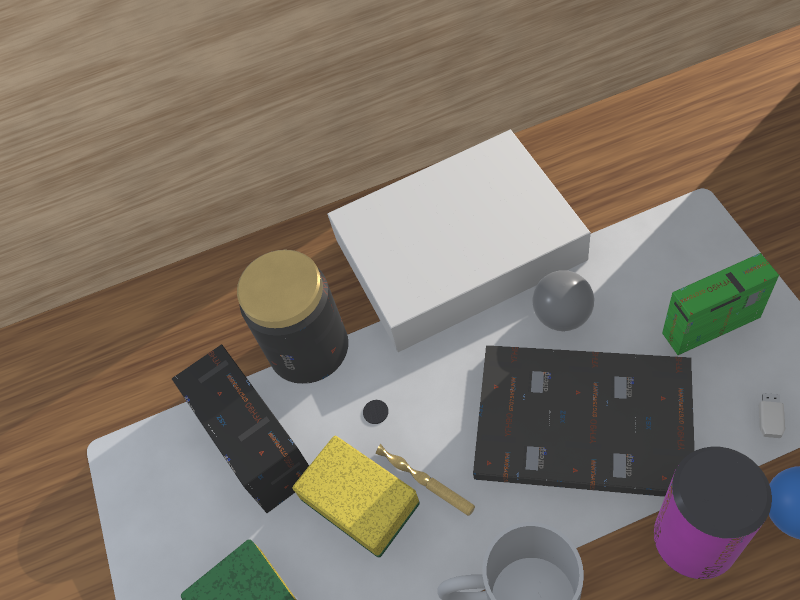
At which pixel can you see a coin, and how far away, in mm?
[375, 411], 789 mm

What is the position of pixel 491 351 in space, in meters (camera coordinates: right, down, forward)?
(0.085, 0.048, 0.791)

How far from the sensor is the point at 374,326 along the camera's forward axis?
2.754 feet

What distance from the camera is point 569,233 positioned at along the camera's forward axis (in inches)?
31.78

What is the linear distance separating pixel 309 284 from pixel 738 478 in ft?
1.21

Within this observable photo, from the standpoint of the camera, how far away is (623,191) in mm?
884

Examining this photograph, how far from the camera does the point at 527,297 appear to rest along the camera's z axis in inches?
32.79

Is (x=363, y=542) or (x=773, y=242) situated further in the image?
(x=773, y=242)

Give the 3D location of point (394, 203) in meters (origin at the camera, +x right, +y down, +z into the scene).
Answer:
(-0.006, -0.097, 0.855)

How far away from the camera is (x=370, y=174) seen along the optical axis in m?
1.15

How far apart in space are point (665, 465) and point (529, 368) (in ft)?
0.47

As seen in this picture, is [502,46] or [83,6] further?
[502,46]

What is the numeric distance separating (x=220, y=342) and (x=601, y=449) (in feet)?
1.26

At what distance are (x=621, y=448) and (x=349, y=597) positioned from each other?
0.26 metres

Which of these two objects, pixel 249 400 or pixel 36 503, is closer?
pixel 249 400

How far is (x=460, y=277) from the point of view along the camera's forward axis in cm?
79.8

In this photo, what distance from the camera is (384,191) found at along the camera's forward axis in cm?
86.5

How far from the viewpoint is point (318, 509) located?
724 millimetres
